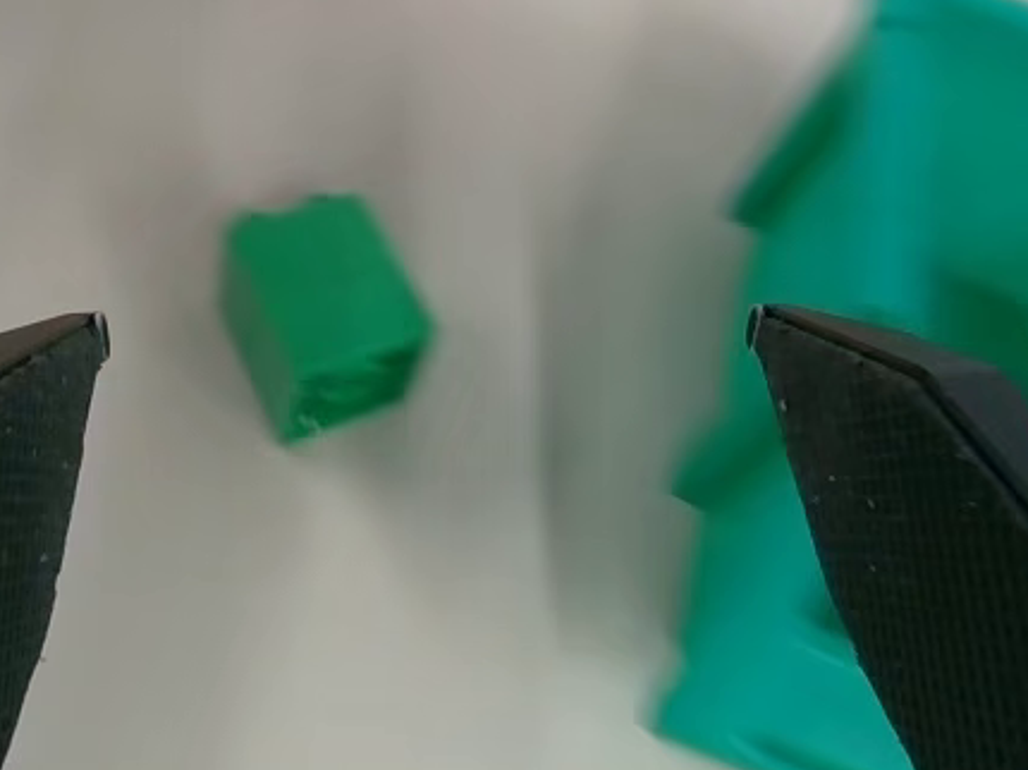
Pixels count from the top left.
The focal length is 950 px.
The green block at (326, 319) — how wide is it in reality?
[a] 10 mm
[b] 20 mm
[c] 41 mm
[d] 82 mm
c
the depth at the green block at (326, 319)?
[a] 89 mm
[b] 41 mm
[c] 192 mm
c
